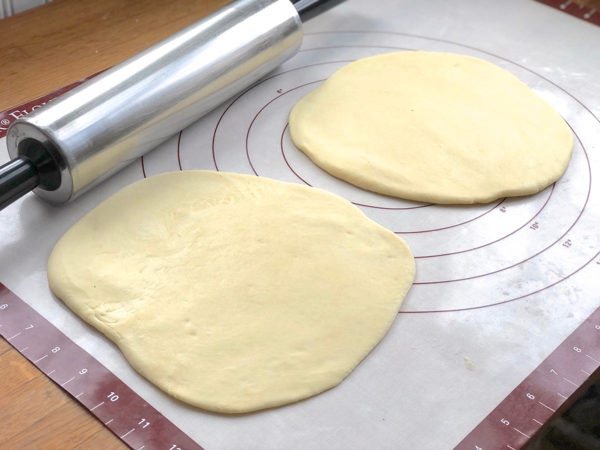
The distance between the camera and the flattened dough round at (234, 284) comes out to 63 cm.
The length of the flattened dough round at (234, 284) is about 24 cm.
